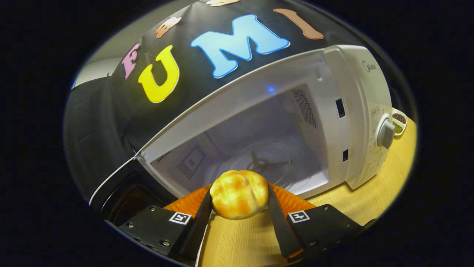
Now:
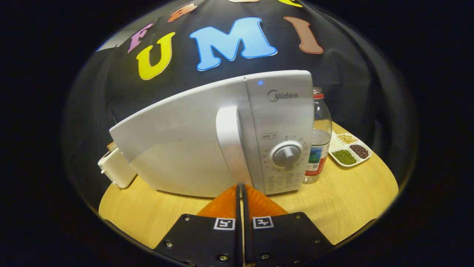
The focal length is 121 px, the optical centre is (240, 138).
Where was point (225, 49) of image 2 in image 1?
[238, 50]
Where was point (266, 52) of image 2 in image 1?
[280, 45]
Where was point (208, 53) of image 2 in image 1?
[220, 58]
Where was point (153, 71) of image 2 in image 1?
[163, 91]
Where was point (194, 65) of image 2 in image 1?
[208, 73]
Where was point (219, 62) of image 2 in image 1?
[236, 64]
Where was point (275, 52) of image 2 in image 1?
[288, 43]
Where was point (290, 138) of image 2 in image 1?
[385, 111]
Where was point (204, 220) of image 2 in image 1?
on the gripper
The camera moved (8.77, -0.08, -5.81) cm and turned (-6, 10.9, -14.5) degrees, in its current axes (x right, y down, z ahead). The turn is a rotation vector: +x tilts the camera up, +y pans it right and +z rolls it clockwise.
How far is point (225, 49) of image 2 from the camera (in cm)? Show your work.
Same point in image 1: (238, 50)
Lens distortion: too large to triangulate
Depth by eye ≈ 36.5 cm
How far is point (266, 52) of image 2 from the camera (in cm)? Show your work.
Same point in image 1: (280, 45)
Lens distortion: too large to triangulate
Depth by eye ≈ 35.7 cm
